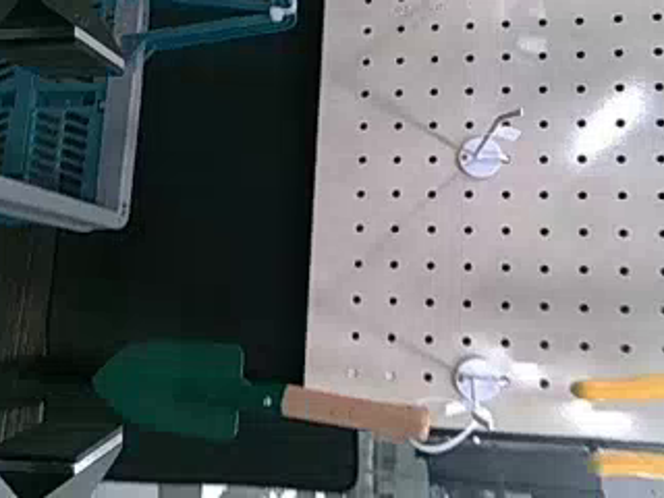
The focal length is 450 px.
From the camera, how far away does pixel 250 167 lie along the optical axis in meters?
0.41

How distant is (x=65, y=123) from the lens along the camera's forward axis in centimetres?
31.4

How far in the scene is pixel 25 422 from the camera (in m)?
0.41

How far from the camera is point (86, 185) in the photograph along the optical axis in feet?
1.01

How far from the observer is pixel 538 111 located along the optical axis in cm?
35.2

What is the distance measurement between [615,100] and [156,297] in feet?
1.37

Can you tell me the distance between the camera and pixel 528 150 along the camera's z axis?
0.35 m

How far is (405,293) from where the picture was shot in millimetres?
353

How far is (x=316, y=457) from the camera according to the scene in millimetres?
387

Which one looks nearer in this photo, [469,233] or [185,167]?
[469,233]

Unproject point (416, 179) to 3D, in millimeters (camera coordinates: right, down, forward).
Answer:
(68, -57, 363)

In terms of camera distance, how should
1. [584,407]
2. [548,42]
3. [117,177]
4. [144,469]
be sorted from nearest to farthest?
[117,177], [584,407], [548,42], [144,469]

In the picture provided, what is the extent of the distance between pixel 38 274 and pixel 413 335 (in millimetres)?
343

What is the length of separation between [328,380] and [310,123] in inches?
8.77

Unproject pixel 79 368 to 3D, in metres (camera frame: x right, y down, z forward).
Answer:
(-0.230, 0.110, 0.416)

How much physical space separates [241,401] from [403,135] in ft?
0.78

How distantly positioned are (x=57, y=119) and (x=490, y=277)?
1.095 ft

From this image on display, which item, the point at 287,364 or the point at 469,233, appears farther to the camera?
the point at 287,364

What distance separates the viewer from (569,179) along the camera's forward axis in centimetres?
34.2

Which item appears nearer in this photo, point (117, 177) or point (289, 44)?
point (117, 177)

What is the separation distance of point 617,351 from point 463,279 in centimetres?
12.2

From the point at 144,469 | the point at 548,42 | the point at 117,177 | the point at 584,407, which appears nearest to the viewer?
the point at 117,177

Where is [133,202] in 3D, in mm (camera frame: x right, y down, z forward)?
(-184, -44, 424)
